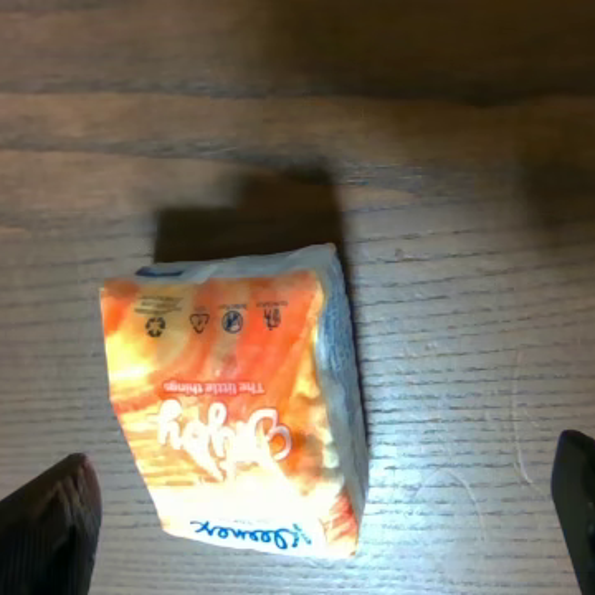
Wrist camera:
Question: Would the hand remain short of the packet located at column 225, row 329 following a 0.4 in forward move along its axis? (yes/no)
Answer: yes

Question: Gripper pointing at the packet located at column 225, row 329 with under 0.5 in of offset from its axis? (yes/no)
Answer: no

